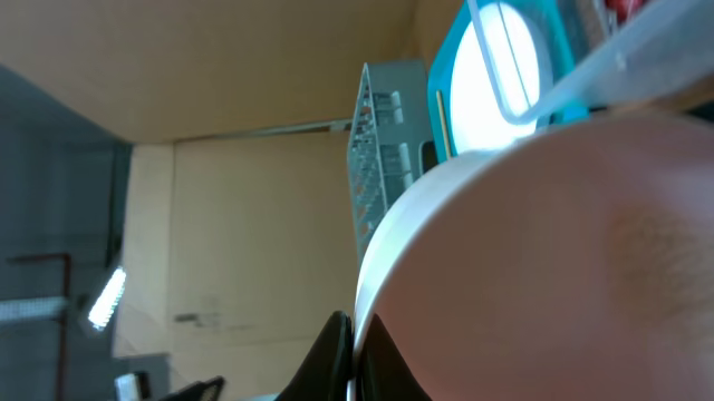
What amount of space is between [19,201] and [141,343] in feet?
6.741

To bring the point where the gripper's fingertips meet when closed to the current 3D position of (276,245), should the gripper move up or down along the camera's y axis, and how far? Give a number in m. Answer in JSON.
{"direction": "down", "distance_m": 0.105}

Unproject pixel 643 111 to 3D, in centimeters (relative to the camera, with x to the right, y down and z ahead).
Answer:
(18.9, -5.7, 23.4)

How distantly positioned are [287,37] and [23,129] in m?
2.679

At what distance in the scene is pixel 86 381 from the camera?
2.297m

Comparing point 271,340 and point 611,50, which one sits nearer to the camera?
point 611,50

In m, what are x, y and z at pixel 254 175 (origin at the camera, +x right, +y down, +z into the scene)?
(-0.305, -0.073, 1.119)

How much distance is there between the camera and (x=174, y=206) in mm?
1105

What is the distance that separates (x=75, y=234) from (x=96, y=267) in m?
0.271

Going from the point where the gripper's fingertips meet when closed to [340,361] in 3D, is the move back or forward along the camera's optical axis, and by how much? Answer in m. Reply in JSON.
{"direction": "back", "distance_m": 0.027}

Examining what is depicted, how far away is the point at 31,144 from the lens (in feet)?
7.932

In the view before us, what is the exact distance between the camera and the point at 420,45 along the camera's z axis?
663 mm

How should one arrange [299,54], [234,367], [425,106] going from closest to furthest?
[425,106], [299,54], [234,367]

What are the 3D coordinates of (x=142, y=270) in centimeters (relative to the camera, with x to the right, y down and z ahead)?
(-63.5, 21.4, 108.0)

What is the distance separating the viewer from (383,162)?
1.918 feet

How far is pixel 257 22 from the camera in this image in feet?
2.138

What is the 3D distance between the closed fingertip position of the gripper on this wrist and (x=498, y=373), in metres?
0.068

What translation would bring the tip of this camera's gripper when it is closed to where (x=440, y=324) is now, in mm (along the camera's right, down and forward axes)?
(29, 7, 25)

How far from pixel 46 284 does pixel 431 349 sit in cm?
308.4

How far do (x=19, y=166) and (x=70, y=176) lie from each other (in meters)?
0.269

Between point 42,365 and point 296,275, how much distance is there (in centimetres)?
231.6

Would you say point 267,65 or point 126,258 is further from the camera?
point 126,258

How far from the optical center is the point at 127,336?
1.049 m

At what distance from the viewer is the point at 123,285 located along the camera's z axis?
3.529 feet

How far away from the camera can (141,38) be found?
25.89 inches

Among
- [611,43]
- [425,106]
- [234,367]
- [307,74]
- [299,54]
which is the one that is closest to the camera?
[611,43]

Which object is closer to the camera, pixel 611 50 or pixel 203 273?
pixel 611 50
